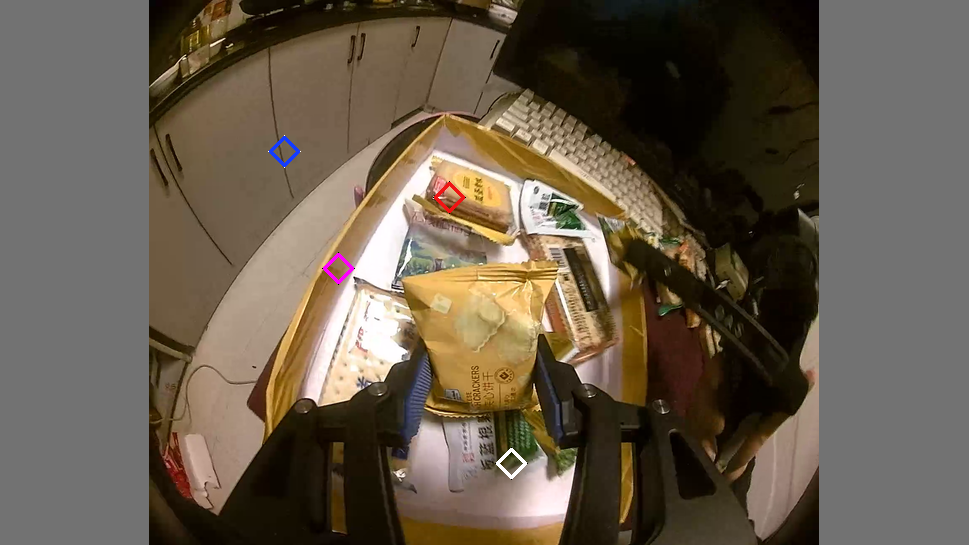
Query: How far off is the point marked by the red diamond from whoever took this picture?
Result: 179 mm
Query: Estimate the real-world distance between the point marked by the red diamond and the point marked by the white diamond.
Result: 185 mm
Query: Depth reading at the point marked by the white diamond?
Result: 131 mm
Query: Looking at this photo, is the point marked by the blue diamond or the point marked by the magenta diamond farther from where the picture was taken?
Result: The point marked by the blue diamond
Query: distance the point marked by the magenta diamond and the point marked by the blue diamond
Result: 835 mm
